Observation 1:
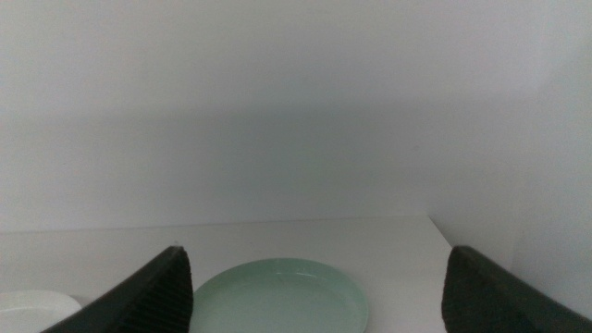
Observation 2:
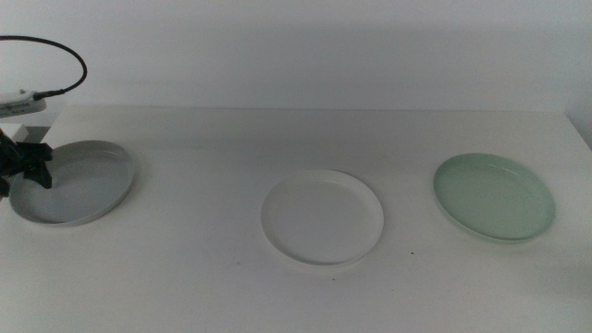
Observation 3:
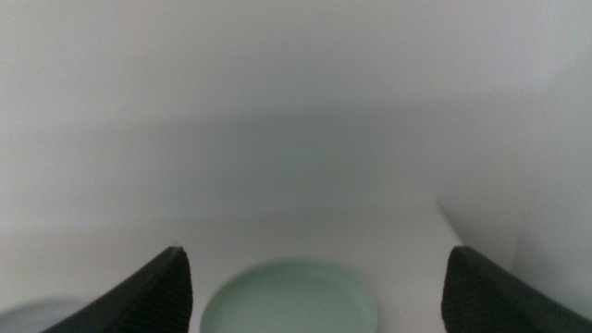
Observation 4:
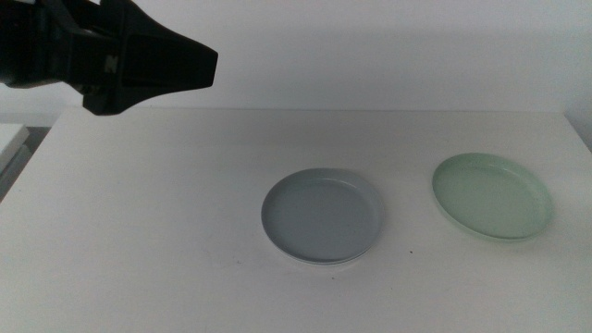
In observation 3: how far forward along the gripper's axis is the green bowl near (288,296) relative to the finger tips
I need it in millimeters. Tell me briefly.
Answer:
About 322mm along the axis.
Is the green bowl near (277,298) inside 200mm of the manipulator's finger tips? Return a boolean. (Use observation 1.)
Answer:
false
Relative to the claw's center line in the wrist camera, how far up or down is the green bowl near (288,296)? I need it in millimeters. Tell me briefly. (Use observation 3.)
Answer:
Just 248mm down.
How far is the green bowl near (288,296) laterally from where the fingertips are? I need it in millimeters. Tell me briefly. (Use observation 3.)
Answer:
It comes to 14mm left.
